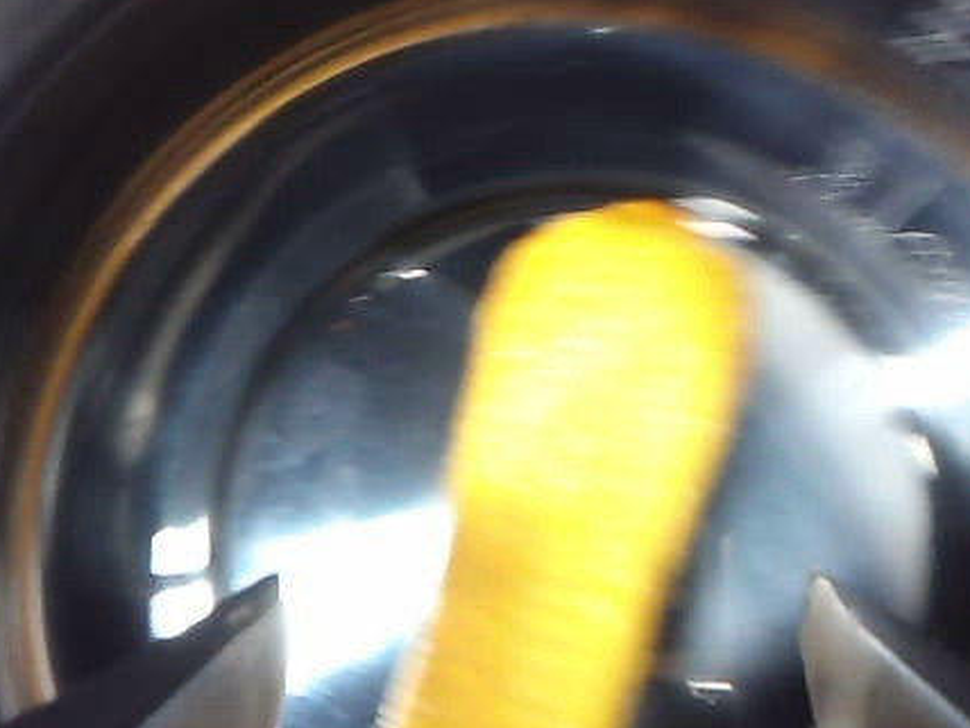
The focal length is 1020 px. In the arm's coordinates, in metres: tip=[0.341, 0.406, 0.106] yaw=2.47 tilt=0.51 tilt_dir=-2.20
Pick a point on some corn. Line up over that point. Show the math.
Corn: at (565, 568)
Where the gripper would land: (547, 600)
Gap right in the image ≈ 0.003 m
Gap up in the image ≈ 0.005 m
Image right, in the arm's axes = (cos(yaw), sin(yaw)) = (cos(2.47), sin(2.47)) = (-0.783, 0.622)
Image up, in the arm's axes = (-sin(yaw), cos(yaw)) = (-0.622, -0.783)
Move = gap right × image right + gap up × image up = 0.003 × (-0.783, 0.622) + 0.005 × (-0.622, -0.783) = (-0.005, -0.002) m
Target = tip + move = (0.341, 0.406) + (-0.005, -0.002) = (0.336, 0.404) m
Distance to move = √((-0.005)² + (-0.002)²) = 0.005 m
Lined up before moving (within 0.02 m)? 0.005 < 0.02, so yes
